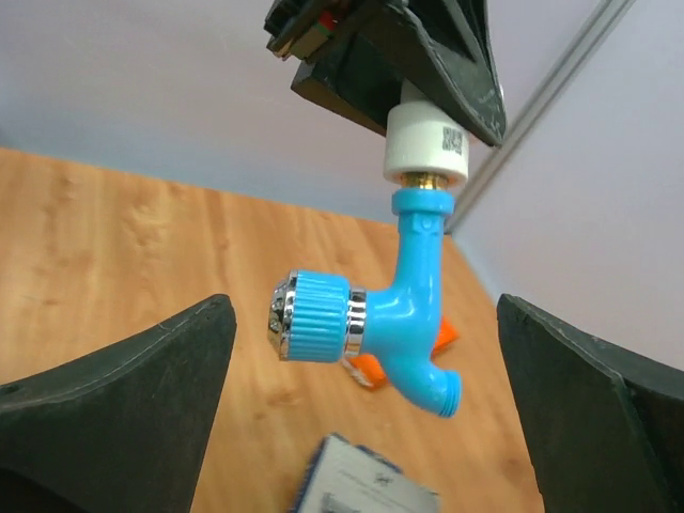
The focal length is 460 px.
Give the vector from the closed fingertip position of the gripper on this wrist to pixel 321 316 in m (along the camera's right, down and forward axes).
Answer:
(-0.011, 0.005, 0.021)

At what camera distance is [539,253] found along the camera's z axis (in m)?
0.731

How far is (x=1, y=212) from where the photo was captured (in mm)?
461

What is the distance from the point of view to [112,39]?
53.0 cm

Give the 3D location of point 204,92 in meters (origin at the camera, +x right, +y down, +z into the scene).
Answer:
(-0.175, -0.211, 0.598)

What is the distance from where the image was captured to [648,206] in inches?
23.48

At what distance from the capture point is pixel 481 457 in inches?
19.70

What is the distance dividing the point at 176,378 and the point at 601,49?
2.630 feet

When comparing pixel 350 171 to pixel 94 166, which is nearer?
pixel 94 166

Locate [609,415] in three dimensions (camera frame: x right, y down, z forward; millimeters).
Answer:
(49, 29, 80)

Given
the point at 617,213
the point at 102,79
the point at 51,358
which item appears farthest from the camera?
the point at 617,213

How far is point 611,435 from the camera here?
0.261 feet

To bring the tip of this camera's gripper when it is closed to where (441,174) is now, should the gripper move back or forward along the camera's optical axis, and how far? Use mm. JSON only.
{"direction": "forward", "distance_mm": 38}

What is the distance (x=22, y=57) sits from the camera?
520 millimetres

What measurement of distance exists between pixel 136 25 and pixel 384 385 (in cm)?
49.3

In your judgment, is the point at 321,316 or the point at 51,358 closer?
the point at 321,316

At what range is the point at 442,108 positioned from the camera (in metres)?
0.182

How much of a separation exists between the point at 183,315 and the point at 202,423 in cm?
2.9

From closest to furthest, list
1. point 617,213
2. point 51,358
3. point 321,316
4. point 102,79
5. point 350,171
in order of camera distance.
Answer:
point 321,316
point 51,358
point 102,79
point 617,213
point 350,171

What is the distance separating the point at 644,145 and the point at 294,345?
650 mm

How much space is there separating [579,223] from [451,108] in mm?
592

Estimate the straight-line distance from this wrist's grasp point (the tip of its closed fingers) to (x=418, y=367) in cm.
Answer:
5.4

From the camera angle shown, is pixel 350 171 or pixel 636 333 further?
pixel 350 171

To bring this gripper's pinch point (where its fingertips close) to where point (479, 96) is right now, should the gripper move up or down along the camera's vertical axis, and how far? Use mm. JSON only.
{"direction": "up", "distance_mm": 83}

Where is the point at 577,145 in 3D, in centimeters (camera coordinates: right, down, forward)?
(37.2, -17.4, 69.5)

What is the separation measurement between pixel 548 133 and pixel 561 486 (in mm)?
753

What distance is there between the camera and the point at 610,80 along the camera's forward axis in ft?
2.175
